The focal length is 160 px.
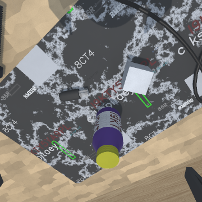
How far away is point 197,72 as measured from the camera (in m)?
0.243

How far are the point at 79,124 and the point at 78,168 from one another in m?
0.118

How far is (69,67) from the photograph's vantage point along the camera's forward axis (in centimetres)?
25.8

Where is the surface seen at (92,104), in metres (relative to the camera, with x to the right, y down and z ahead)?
(-0.014, 0.007, 0.286)

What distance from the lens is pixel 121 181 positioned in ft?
1.236

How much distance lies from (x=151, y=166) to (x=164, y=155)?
4.0 cm

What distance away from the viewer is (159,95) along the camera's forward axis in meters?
0.271

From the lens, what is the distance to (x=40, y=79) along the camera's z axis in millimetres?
270

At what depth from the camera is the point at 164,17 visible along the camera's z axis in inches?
8.56

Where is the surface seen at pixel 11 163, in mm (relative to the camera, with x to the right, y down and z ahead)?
(-194, 137, 362)

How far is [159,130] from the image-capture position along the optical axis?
30.4 centimetres

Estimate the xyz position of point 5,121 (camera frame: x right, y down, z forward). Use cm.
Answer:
(-17.8, 3.9, 31.1)

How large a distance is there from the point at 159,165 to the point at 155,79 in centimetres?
21.1

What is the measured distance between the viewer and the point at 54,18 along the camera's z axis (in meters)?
0.230

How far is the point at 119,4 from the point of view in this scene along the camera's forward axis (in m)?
0.215
